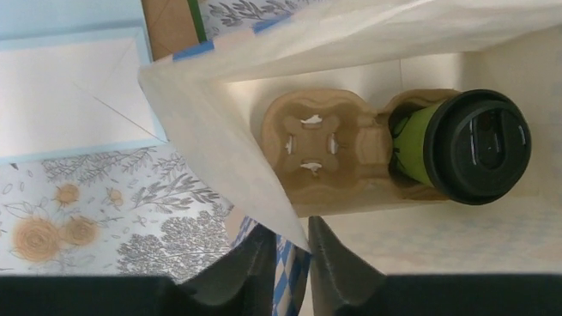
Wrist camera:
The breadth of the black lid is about 82 mm.
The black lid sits 271 mm from the camera.
